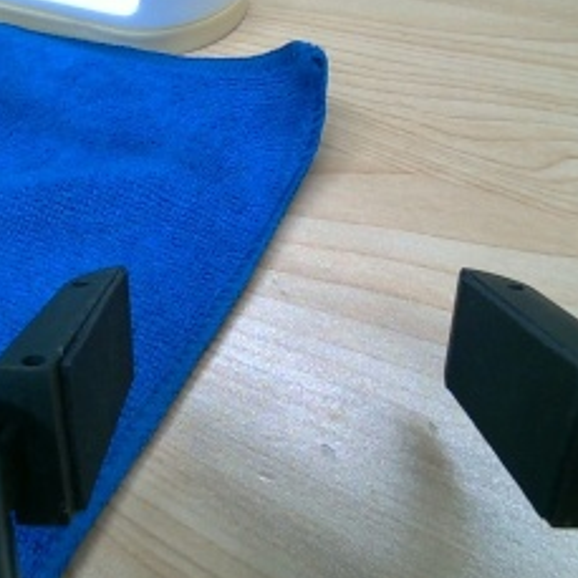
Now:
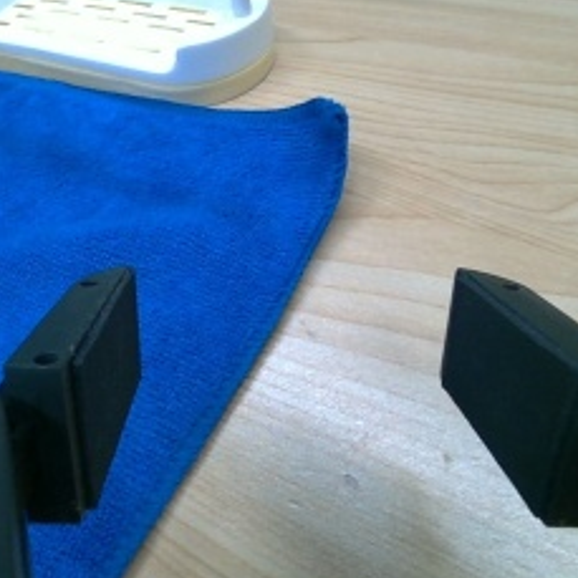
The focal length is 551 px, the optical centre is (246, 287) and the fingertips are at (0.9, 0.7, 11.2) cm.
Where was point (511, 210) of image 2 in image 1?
[497, 167]
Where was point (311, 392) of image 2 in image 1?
[285, 356]
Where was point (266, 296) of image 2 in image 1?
[235, 253]
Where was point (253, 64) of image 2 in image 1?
[224, 10]
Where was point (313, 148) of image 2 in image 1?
[288, 98]
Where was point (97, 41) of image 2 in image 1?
out of view
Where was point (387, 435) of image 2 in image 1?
[367, 402]
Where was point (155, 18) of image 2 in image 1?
out of view
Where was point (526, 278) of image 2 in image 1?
[514, 237]
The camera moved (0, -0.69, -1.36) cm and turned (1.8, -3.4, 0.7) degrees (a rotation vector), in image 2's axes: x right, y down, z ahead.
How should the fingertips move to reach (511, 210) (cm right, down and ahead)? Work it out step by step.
Match in image 1: (497, 167)
Lens distortion: small
Without the rotation = (497, 167) rotated by (-1.8, 3.4, -0.7) degrees = (534, 178)
Parallax in y = 178 − 210 = -32 px
Pixels from centre = 178 − 287 = -109 px
Depth = (focal length × move down − pixels from centre × move ahead) / parallax = (551 × (-0.69) − (-109) × (-1.36)) / (-32) = (-380.19 − 148.24) / (-32) = -528.43 / (-32) = 16.5 cm
Right of the camera = (x − centre x) × depth / focal length = (511 − 246) × 16.5 / 551 = 7.9 cm
Down from the camera = (y − centre y) × depth / focal length = (210 − 287) × 16.5 / 551 = -2.3 cm
Offset = (right, down, depth) − fingertips = (7.9, -2.3, 16.5) − (0.9, 0.7, 11.2) = (7.0, -3.0, 5.3) cm
If I closed now, would that point be between the fingertips? no
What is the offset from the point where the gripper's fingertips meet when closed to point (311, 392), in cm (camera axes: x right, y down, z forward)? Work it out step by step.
Match in image 1: (285, 356)
Lens distortion: small
Without the rotation = (285, 356) rotated by (-1.8, 3.4, -0.7) degrees = (319, 373)
Parallax in y = 373 − 392 = -19 px
Pixels from centre = 373 − 287 = 86 px
Depth = (focal length × move down − pixels from centre × move ahead) / parallax = (551 × (-0.69) − 86 × (-1.36)) / (-19) = (-380.19 − (-116.96)) / (-19) = -263.23 / (-19) = 13.9 cm
Right of the camera = (x − centre x) × depth / focal length = (311 − 246) × 13.9 / 551 = 1.6 cm
Down from the camera = (y − centre y) × depth / focal length = (392 − 287) × 13.9 / 551 = 2.6 cm
Offset = (right, down, depth) − fingertips = (1.6, 2.6, 13.9) − (0.9, 0.7, 11.2) = (0.7, 1.9, 2.7) cm
If I closed now, would that point be between the fingertips? no
